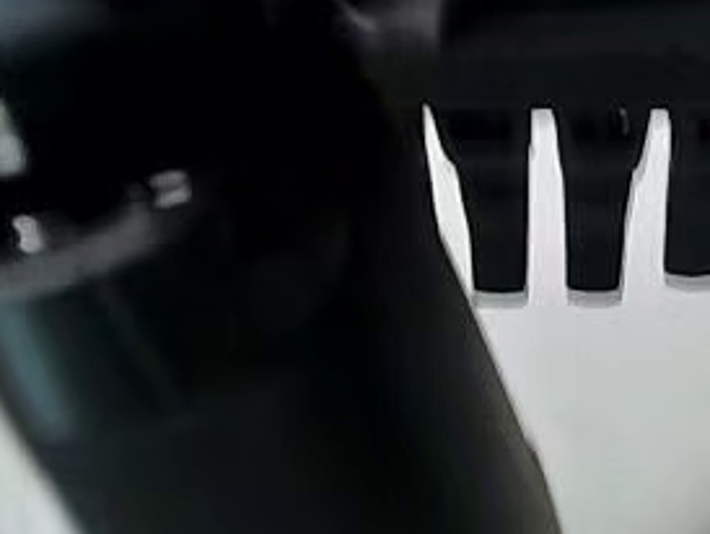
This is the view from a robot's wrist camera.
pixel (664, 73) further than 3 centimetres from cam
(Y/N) Y
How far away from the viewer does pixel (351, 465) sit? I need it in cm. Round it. 6 centimetres
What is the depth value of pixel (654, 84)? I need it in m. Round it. 0.07 metres
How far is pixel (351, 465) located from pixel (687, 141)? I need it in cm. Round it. 9 centimetres
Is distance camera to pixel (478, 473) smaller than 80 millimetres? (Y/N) Y
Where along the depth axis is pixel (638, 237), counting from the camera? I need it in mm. 391 millimetres
